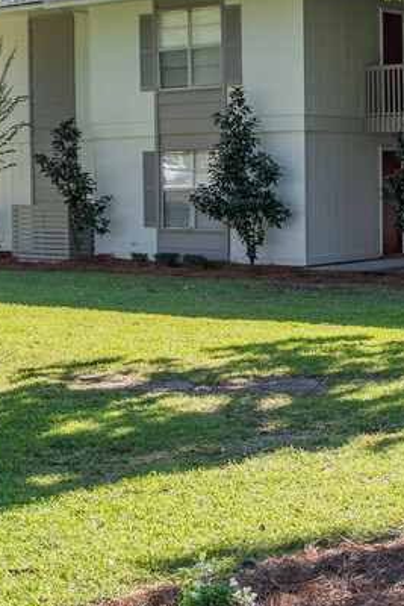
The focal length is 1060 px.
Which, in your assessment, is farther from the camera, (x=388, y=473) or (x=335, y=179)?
(x=335, y=179)

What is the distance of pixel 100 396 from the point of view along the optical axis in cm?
859

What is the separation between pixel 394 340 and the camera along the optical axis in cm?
1113

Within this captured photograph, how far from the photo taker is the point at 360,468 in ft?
20.1

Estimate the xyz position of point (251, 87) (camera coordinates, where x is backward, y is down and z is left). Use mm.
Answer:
(-20639, -4249, -978)

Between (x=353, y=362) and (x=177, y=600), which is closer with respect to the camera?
(x=177, y=600)

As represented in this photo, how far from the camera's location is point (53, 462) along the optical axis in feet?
21.9

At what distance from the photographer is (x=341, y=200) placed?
830 inches

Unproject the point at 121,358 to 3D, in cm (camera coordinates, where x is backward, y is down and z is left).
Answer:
(-1049, 52, 77)

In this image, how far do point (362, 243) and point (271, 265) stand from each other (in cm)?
254

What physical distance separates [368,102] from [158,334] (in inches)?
436

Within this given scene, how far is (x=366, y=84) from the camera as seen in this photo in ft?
70.5

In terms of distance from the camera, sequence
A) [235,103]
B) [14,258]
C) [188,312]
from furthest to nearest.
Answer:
[14,258]
[235,103]
[188,312]

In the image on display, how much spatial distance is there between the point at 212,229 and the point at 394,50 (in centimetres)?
572

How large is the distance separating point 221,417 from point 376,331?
466cm

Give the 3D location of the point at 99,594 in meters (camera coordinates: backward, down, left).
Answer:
(-4.45, 1.17, 0.41)

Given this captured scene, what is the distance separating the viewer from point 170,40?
72.2 feet

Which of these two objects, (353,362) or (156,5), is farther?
(156,5)

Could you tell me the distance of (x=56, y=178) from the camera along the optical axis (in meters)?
22.8

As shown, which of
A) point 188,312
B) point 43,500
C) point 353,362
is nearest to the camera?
point 43,500

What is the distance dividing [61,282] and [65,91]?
23.7 feet

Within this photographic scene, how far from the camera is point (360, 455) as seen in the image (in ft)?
21.2

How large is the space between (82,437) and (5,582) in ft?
8.55
